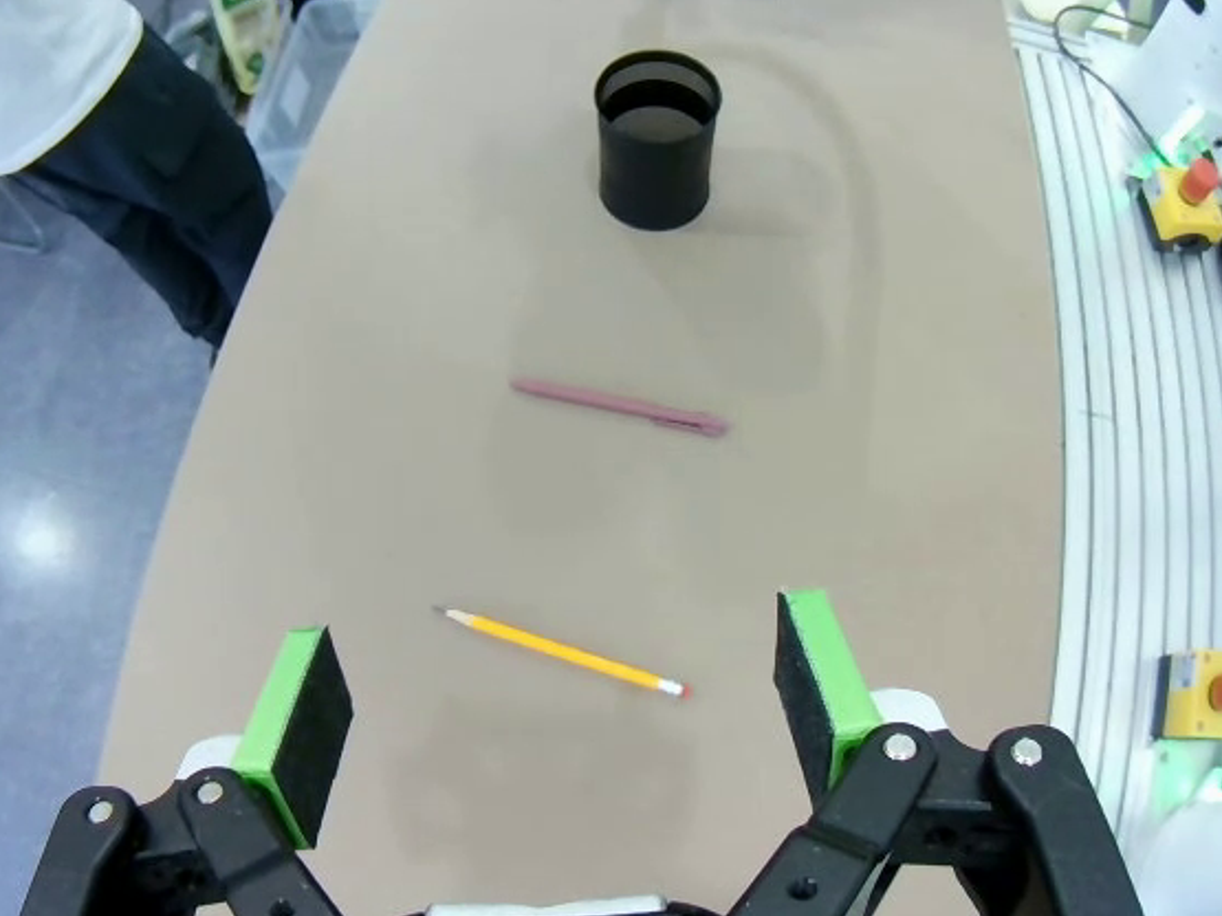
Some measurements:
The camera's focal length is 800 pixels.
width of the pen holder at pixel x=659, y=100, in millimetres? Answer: 71
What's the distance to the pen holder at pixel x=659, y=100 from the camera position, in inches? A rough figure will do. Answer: 21
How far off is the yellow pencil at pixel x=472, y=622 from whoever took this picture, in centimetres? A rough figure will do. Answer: 47
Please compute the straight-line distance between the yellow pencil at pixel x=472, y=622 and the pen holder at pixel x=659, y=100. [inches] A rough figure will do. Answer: 14
